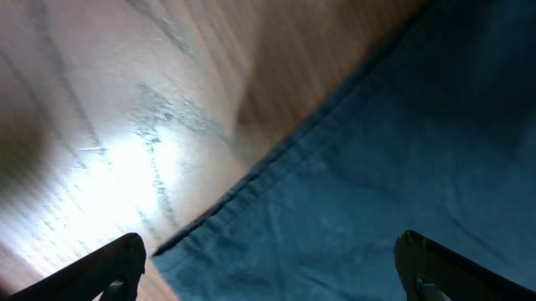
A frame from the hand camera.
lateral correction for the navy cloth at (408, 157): right 83 millimetres
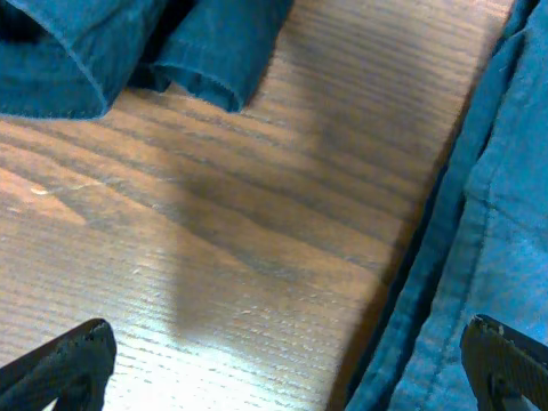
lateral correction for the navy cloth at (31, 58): left 103 millimetres
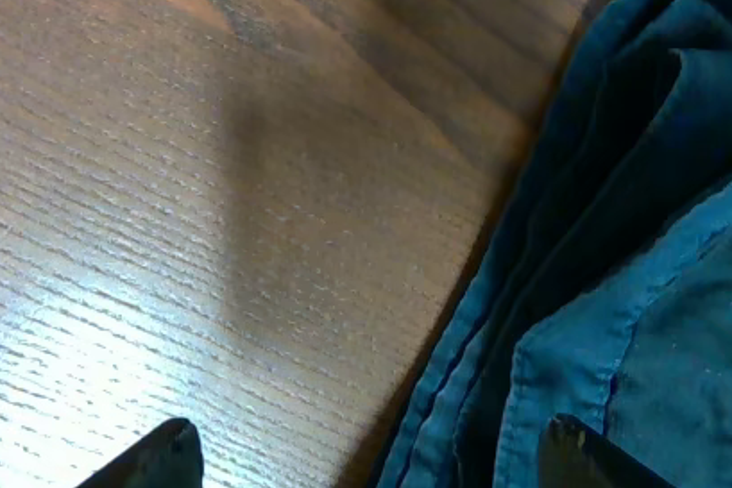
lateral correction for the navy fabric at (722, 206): right 91 millimetres
